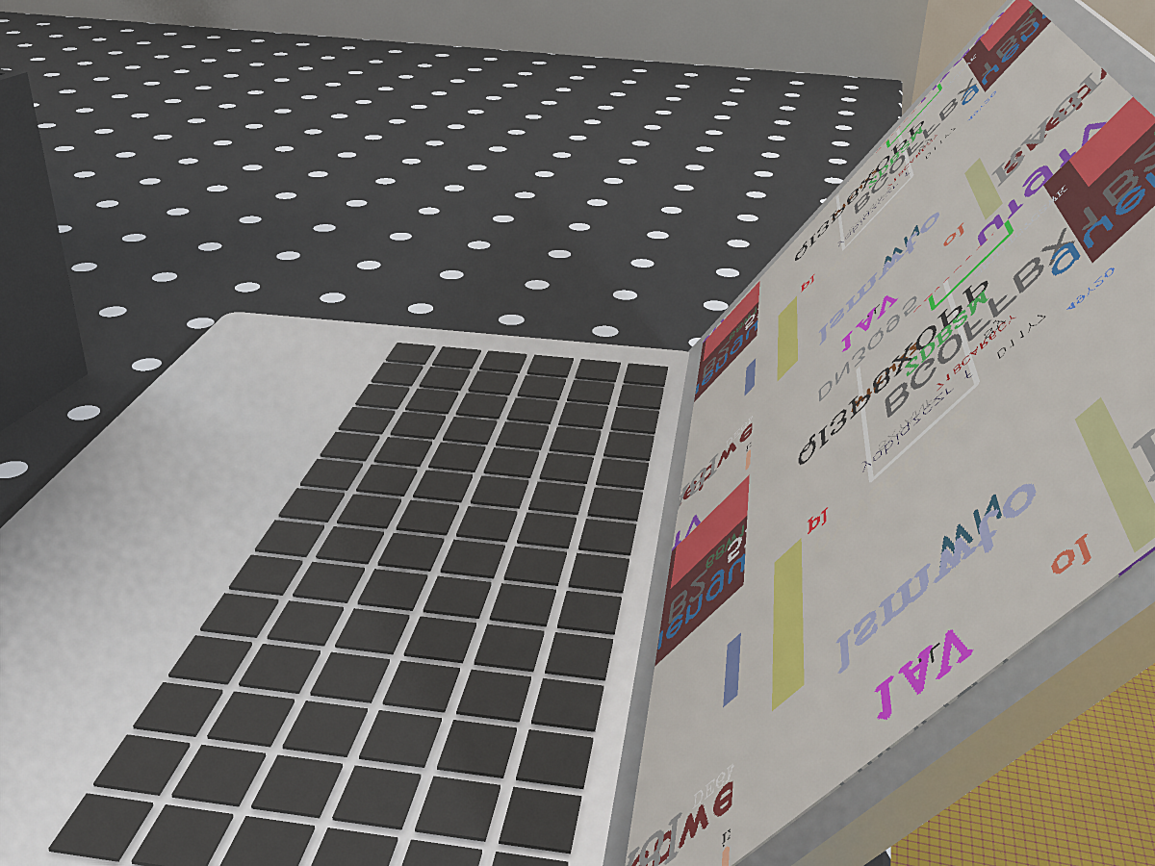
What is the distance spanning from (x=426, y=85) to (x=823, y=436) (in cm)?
70.9

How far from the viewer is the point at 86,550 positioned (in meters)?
0.351

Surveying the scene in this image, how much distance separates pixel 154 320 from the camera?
524 mm

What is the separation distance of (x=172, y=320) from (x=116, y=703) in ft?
0.876

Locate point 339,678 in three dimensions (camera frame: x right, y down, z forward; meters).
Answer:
(-0.061, 0.063, 0.303)

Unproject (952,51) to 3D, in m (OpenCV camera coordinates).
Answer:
(0.917, -0.933, 2.877)

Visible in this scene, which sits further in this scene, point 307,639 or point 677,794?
point 307,639

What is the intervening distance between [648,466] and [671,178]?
1.215ft

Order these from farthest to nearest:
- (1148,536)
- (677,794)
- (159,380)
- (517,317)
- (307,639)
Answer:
(517,317) > (159,380) > (307,639) > (677,794) > (1148,536)

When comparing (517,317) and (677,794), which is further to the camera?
(517,317)

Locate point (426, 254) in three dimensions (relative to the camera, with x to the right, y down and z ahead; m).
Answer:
(-0.077, -0.092, 0.604)

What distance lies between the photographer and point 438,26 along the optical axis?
1.053 m

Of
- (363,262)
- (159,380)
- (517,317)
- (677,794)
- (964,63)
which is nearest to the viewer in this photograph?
(677,794)

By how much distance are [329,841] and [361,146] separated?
0.591 metres

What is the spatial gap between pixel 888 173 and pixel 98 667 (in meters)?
0.285

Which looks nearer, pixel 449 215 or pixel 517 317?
pixel 517 317

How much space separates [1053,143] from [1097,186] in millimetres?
40

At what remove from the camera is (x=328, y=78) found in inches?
36.91

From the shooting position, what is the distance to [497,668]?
1.015 ft

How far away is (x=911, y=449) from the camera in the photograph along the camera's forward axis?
25.0cm

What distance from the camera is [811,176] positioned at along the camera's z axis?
2.422 feet

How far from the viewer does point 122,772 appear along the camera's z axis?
27.3cm

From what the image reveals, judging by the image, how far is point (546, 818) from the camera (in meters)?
0.264
